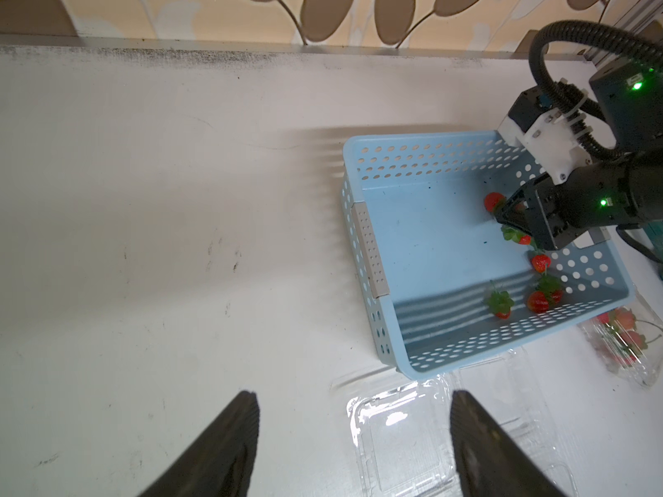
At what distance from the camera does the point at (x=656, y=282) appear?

about 39.5 cm

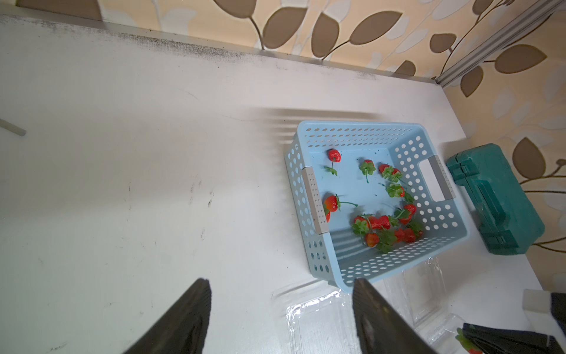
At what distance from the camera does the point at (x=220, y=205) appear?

about 28.3 cm

